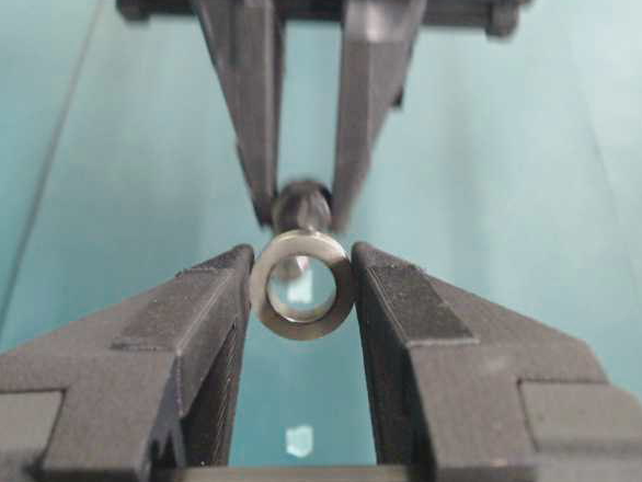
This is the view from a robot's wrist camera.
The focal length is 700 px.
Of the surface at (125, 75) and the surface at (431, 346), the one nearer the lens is the surface at (431, 346).
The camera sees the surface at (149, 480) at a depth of 7.7 centimeters.
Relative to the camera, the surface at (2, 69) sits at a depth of 42.5 centimeters.
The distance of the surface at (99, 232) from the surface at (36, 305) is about 4.8 centimeters.
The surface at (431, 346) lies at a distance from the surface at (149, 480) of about 4.3 centimeters.
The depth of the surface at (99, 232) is 36.1 centimeters.
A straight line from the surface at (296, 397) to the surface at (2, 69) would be 27.5 centimeters long.
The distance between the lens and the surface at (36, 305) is 33.7 centimeters.
